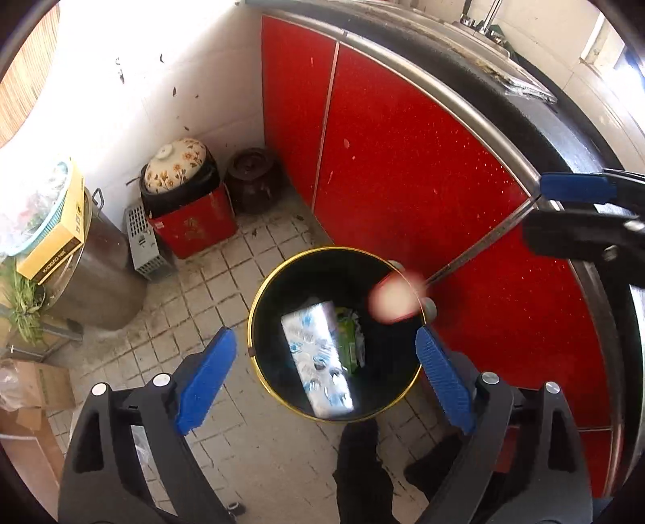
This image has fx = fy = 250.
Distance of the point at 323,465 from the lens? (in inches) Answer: 23.2 in
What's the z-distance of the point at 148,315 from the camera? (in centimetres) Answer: 75.2 cm
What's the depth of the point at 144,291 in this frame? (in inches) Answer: 30.2 in
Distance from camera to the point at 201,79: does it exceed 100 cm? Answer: no
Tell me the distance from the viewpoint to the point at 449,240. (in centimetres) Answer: 34.3 cm
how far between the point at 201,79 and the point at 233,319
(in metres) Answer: 0.792 m
